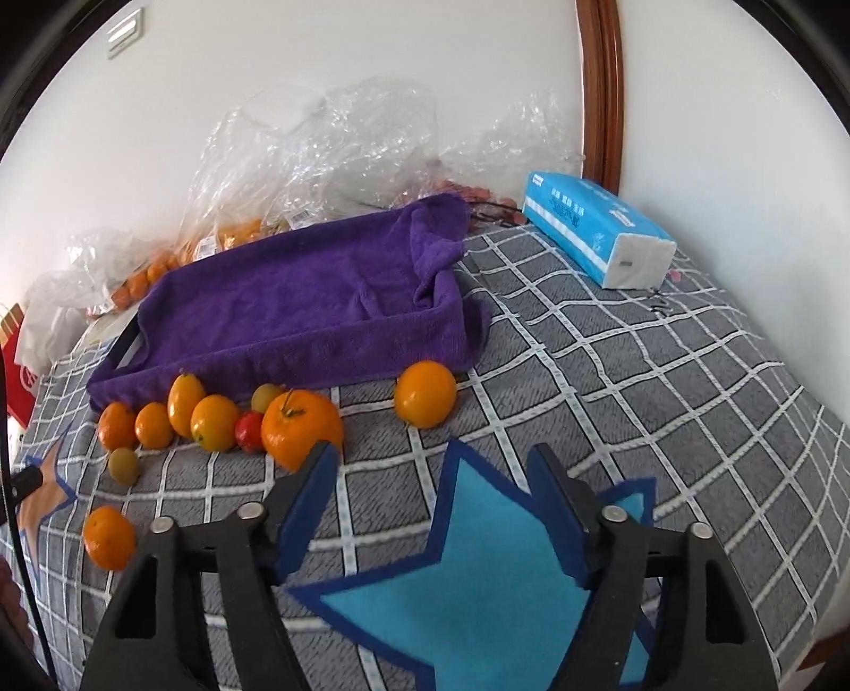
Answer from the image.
I'd like to know the width of the smoother round orange mandarin @ (x=426, y=387).
(a) 6.3 cm (b) 3.1 cm
b
Compare the smoother round orange mandarin @ (x=426, y=387) with the tissue box @ (x=609, y=238): which one is closer to the camera?
(a) the tissue box (b) the smoother round orange mandarin
b
